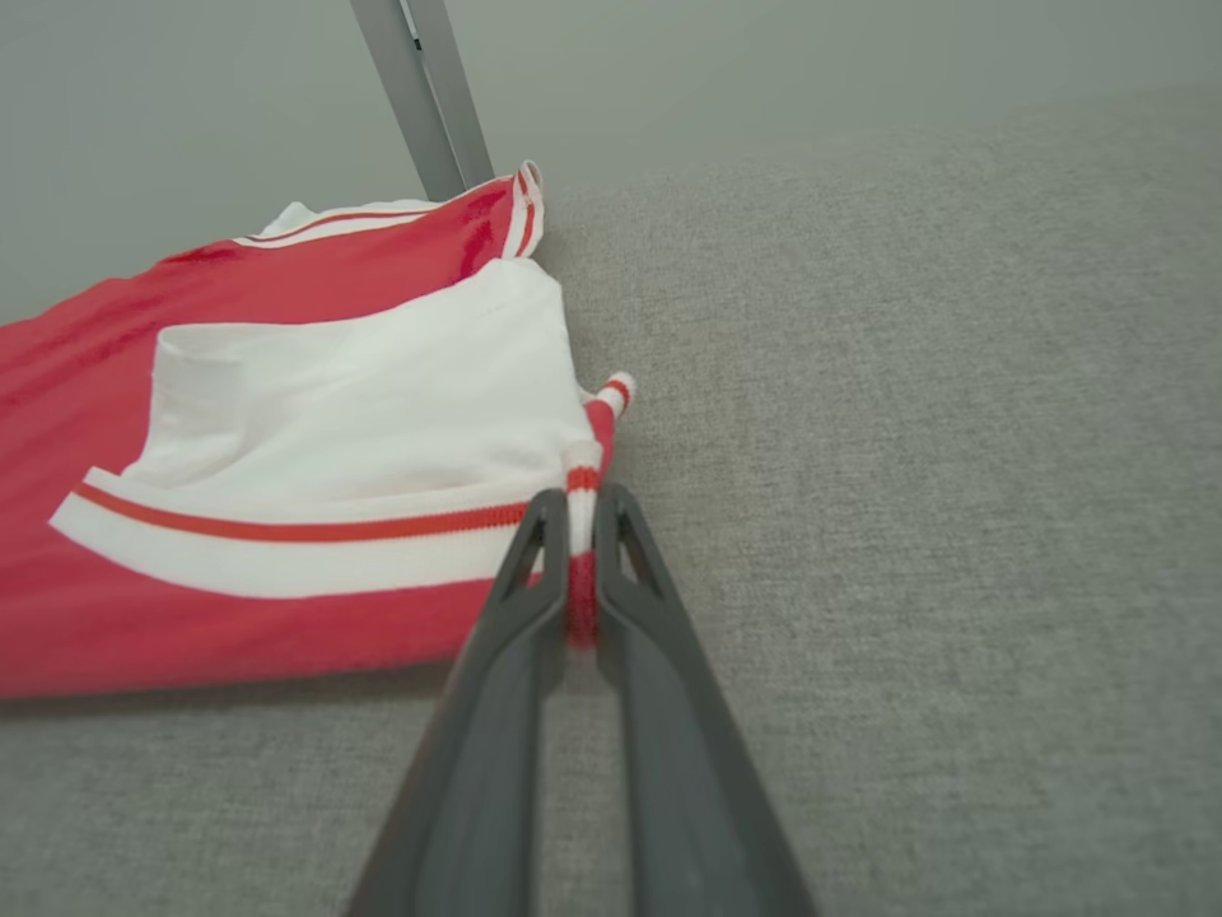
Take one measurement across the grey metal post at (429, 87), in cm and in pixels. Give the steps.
Actual size ≈ 7.5 cm
Edge pixels: (390, 103), (465, 73)
Apparent size = √((465 − 390)² + (103 − 73)²) = 81 px
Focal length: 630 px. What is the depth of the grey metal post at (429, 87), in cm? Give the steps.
Depth = focal length × actual size ÷ apparent size = 630 × 7.5 ÷ 81 = 58.3 cm
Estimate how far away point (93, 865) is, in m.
0.118
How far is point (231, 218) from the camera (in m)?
0.663
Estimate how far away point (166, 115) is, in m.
0.589
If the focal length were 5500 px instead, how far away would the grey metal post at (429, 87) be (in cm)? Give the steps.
Depth = focal length × actual size ÷ apparent size = 5500 × 7.5 ÷ 81 = 509.3 cm
